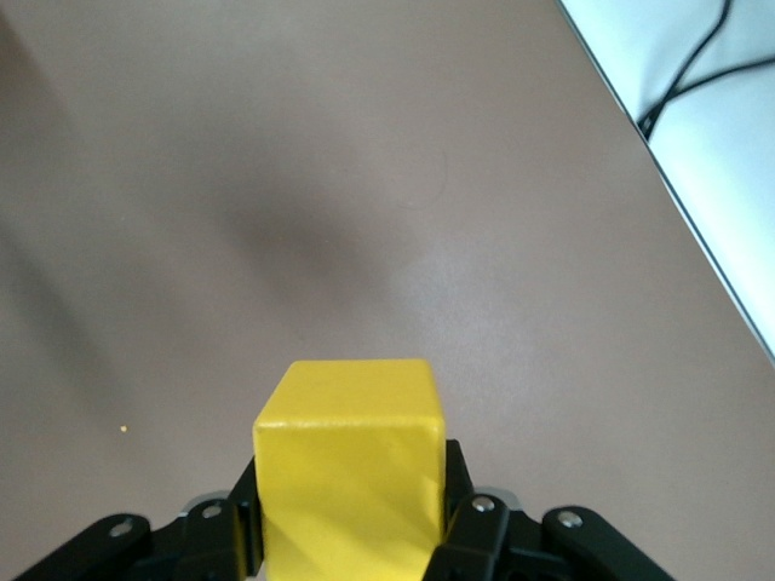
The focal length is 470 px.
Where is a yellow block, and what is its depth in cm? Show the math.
Position in the image: (348, 432)
Edges: (257, 470), (443, 470)
Span in the image = 443 - 257 = 186 px
Real span ≈ 4.9 cm
Distance from the camera = focal length · real span / span in the image = 470 · 4.9 / 186 = 12.4 cm
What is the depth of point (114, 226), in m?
0.367
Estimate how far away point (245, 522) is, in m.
0.119
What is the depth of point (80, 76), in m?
0.358
